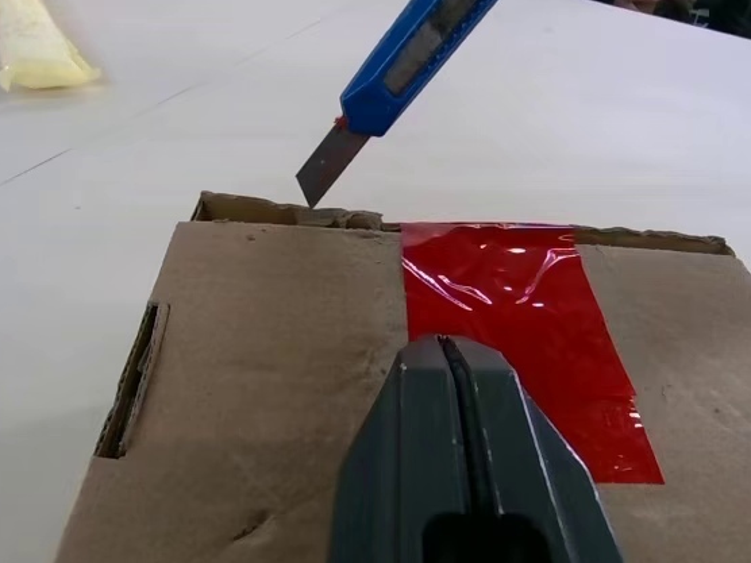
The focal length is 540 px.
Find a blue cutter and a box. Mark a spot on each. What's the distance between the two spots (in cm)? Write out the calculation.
Blue cutter: pixel (435, 23), depth ≈ 11.6 cm
Box: pixel (273, 332), depth ≈ 10.9 cm
Offset across the image ≈ 7.6 cm
Depth offset = 11.6 - 10.9 = 0.7 cm
Total distance = √(offset across the image² + depth offset²) = √(7.6² + 0.7²) = 7.6 cm
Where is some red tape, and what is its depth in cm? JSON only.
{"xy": [507, 286], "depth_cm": 12.6}
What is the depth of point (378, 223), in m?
0.137
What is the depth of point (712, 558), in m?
0.088
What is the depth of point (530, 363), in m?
0.112
